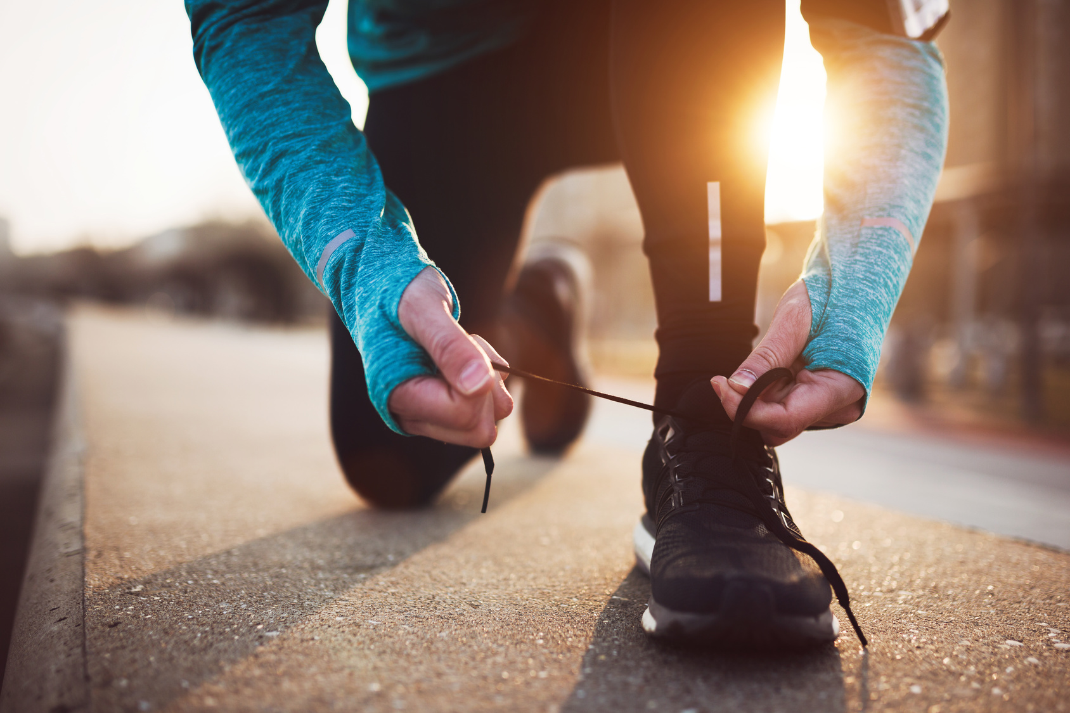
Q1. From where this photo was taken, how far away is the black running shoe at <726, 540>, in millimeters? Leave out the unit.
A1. 463

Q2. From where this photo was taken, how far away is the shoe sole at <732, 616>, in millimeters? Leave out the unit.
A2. 419

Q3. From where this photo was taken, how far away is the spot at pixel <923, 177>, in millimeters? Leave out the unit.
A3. 558

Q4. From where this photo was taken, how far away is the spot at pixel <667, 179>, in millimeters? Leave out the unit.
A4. 584

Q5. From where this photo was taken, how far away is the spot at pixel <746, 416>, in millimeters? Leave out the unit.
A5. 469

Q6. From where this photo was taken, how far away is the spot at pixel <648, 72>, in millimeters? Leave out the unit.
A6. 595

